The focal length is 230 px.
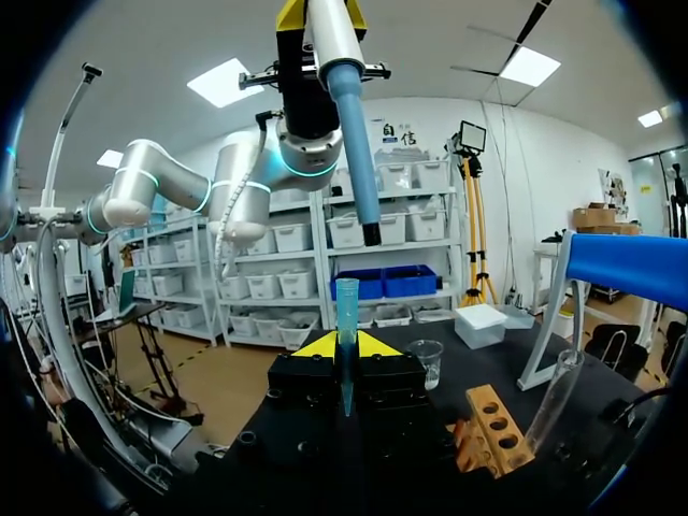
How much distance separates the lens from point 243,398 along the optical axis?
1234 mm

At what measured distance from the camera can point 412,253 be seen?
2.289 meters

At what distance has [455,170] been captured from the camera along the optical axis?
164.8cm

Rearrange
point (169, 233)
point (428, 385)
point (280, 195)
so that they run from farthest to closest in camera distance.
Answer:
1. point (169, 233)
2. point (280, 195)
3. point (428, 385)

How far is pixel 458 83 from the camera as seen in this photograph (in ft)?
5.786

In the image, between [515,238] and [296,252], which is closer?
[296,252]

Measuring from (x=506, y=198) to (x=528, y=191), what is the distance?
0.404 meters

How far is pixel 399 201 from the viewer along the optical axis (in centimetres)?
208.2

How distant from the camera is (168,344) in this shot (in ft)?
6.370

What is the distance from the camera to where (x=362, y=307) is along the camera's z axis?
2136 millimetres

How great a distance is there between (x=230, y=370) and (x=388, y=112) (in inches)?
120.95

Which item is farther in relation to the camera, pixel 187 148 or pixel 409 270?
pixel 187 148

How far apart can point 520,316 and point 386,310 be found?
1701 mm

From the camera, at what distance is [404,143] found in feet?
7.235

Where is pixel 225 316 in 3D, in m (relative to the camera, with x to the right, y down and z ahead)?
(-1.360, 0.722, 2.161)

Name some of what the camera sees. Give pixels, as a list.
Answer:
- glass test tube (554,399)
- rack (489,430)

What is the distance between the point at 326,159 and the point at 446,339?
514 mm

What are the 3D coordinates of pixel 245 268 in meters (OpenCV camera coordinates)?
(-1.211, 0.201, 2.471)
